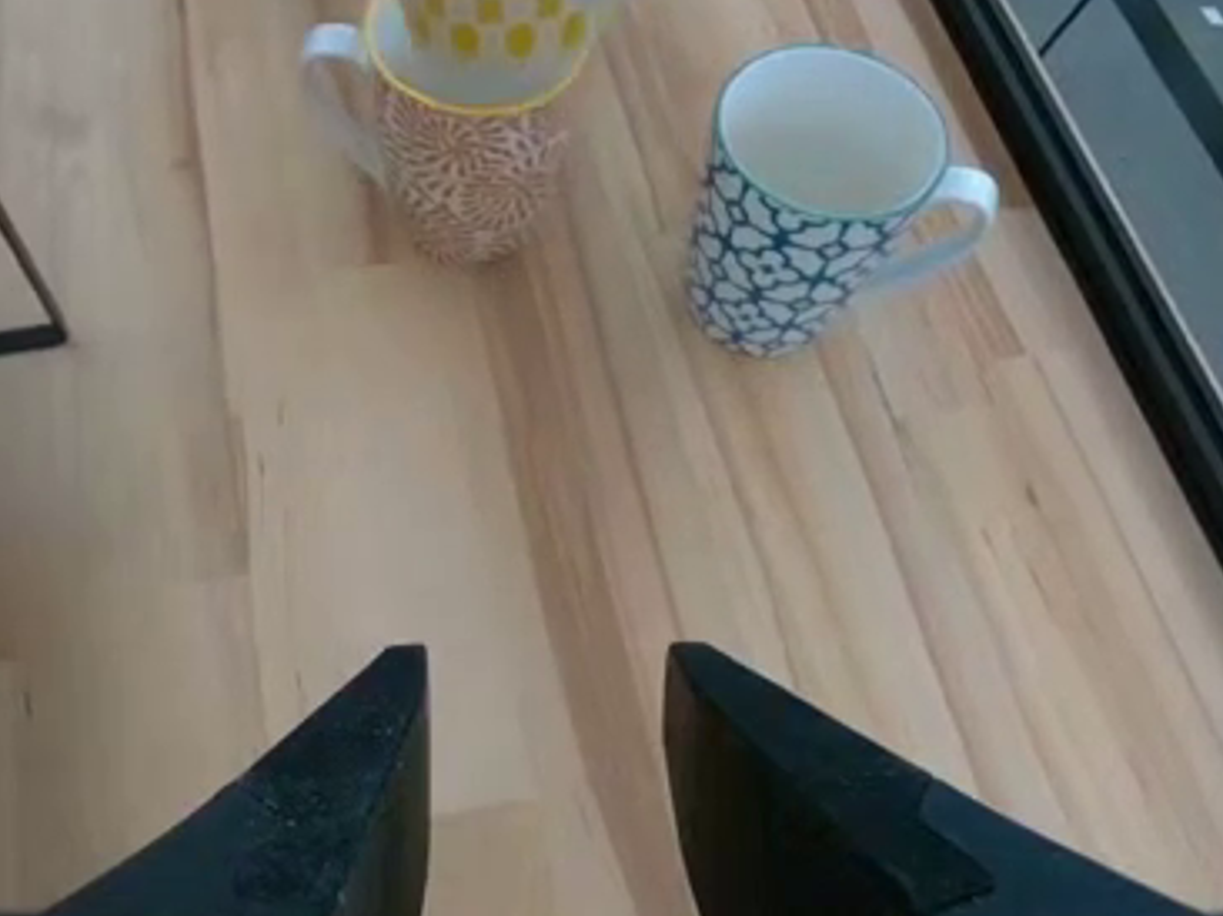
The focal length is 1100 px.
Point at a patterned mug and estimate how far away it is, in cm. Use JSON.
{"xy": [833, 172], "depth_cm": 41.8}
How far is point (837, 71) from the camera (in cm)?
41.6
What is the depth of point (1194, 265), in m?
1.601
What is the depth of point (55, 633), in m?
0.420
